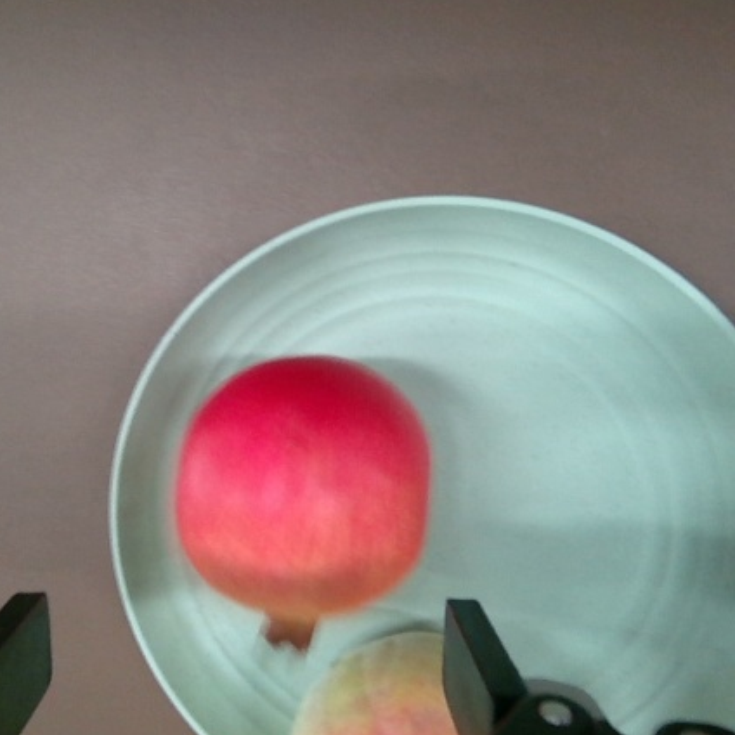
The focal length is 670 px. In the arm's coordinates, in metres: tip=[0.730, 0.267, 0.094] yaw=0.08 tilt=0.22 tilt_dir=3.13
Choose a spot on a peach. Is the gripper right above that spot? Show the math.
Peach: at (389, 718)
Spot straight below the gripper: (273, 577)
Offset right in the picture ~ 0.030 m
Offset up in the picture ~ -0.048 m
Picture right, in the arm's axes = (cos(yaw), sin(yaw)) = (cos(0.08), sin(0.08)) = (0.997, 0.080)
Picture up, in the arm's axes = (-sin(yaw), cos(yaw)) = (-0.080, 0.997)
Move = offset right * picture right + offset up * picture up = 0.030 * (0.997, 0.080) + (-0.048) * (-0.080, 0.997) = (0.034, -0.045) m
New position = tip + move = (0.730, 0.267) + (0.034, -0.045) = (0.764, 0.222) m
Length of the move = sqrt(0.034**2 + (-0.045)**2) = 0.056 m
Lined up (within 0.02 m)? 0.056 >= 0.02, so no
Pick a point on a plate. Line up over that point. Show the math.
Plate: at (605, 418)
Spot straight below the gripper: (273, 577)
Offset right in the picture ~ 0.100 m
Offset up in the picture ~ 0.034 m
Picture right, in the arm's axes = (cos(yaw), sin(yaw)) = (cos(0.08), sin(0.08)) = (0.997, 0.080)
Picture up, in the arm's axes = (-sin(yaw), cos(yaw)) = (-0.080, 0.997)
Move = offset right * picture right + offset up * picture up = 0.100 * (0.997, 0.080) + 0.034 * (-0.080, 0.997) = (0.097, 0.042) m
New position = tip + move = (0.730, 0.267) + (0.097, 0.042) = (0.827, 0.309) m
Length of the move = sqrt(0.097**2 + 0.042**2) = 0.106 m
Lined up before the move (within 0.02 m)? 0.106 >= 0.02, so no
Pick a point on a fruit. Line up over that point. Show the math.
Fruit: at (302, 484)
Spot straight below the gripper: (273, 577)
Offset right in the picture ~ 0.008 m
Offset up in the picture ~ 0.027 m
Picture right, in the arm's axes = (cos(yaw), sin(yaw)) = (cos(0.08), sin(0.08)) = (0.997, 0.080)
Picture up, in the arm's axes = (-sin(yaw), cos(yaw)) = (-0.080, 0.997)
Move = offset right * picture right + offset up * picture up = 0.008 * (0.997, 0.080) + 0.027 * (-0.080, 0.997) = (0.006, 0.028) m
New position = tip + move = (0.730, 0.267) + (0.006, 0.028) = (0.736, 0.295) m
Length of the move = sqrt(0.006**2 + 0.028**2) = 0.029 m
Lined up before the move (within 0.02 m)? 0.029 >= 0.02, so no
